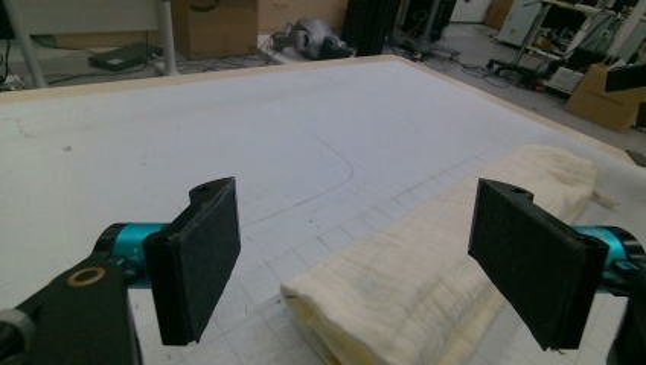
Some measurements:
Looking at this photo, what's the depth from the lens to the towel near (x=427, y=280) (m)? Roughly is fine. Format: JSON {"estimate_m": 0.16}
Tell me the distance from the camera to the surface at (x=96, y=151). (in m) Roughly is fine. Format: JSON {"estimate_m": 0.25}
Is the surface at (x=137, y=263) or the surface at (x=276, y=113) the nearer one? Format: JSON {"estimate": "surface at (x=137, y=263)"}
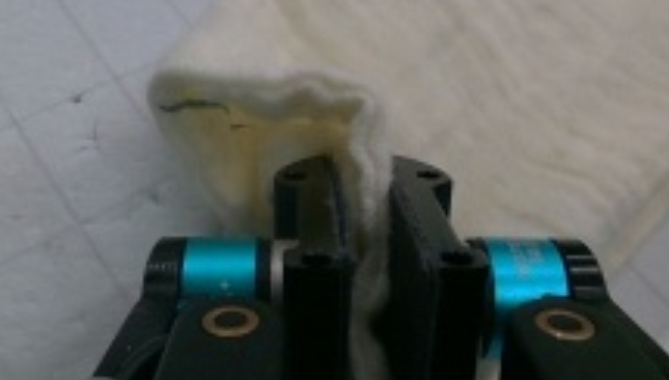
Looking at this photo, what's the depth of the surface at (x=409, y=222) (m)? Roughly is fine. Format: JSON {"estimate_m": 0.09}
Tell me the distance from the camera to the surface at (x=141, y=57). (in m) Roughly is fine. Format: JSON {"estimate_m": 0.13}
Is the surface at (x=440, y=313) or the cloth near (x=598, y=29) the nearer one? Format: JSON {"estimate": "surface at (x=440, y=313)"}
